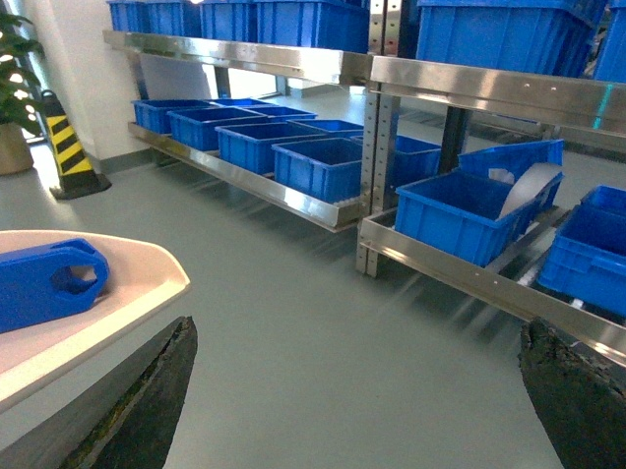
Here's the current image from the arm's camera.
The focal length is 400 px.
**Question:** What distance separates the point at (227, 57) from the camera?
**Answer:** 1.59 meters

**Question:** Can you tell how far the striped cone at (67, 149) is from the camera?
**Answer:** 2.35 meters

**Question:** How far is the point at (598, 305) from me, looking through this camera?
**Answer:** 1.04 meters

**Question:** I'd like to know how much farther the point at (359, 24) is than the point at (148, 273) from where the camera is.
**Answer:** 1.07 meters

**Question:** What's the depth of the point at (452, 43) in this frame?
**Answer:** 1.01 meters

**Question:** How far from the camera would you say the point at (430, 157) is?
**Answer:** 1.90 meters

